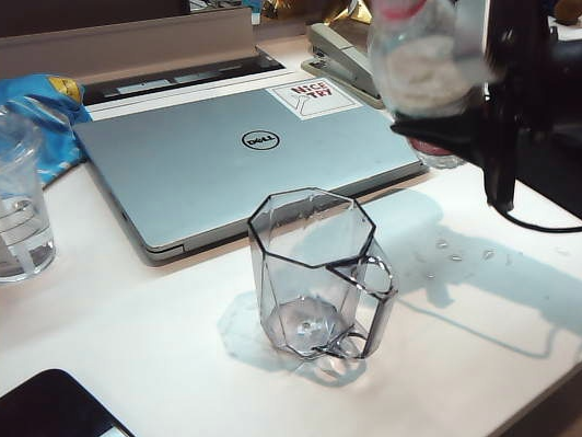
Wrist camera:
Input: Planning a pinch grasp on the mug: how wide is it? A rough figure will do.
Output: about 9 centimeters
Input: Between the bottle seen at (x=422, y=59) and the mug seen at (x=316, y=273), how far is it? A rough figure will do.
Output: about 15 centimeters
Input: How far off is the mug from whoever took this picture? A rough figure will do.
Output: about 29 centimeters
